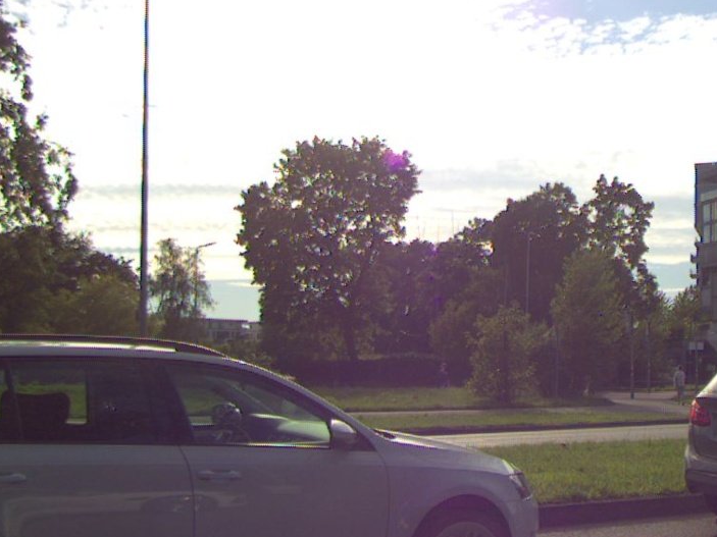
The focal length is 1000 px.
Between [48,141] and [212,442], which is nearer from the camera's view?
[212,442]

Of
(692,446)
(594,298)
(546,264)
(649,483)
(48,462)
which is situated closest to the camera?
(48,462)

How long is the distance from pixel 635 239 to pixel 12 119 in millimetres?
57481

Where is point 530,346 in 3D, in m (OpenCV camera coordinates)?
(6.96, 3.02, 39.83)

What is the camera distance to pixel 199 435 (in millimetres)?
4886

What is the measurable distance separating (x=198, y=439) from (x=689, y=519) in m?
5.01

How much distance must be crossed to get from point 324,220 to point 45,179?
5652cm

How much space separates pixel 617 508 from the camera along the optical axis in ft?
28.4

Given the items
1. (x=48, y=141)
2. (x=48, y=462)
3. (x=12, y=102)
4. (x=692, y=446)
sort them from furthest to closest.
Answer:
1. (x=48, y=141)
2. (x=12, y=102)
3. (x=692, y=446)
4. (x=48, y=462)

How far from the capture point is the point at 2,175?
2146cm

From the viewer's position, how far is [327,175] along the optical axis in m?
80.1

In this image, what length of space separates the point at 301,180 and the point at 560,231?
816 inches

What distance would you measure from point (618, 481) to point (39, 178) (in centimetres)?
1605

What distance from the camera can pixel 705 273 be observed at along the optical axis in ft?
113

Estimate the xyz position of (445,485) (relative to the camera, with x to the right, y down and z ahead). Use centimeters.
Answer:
(48, 114, 542)

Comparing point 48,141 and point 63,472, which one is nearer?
point 63,472

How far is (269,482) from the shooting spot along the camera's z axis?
16.4 feet

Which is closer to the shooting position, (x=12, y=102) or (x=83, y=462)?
(x=83, y=462)

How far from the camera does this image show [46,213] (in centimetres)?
2135

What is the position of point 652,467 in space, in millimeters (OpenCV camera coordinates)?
(3024, 1961, 10002)

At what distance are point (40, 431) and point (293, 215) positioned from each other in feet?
245

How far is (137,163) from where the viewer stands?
2287 cm

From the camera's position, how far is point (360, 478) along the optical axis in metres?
5.24
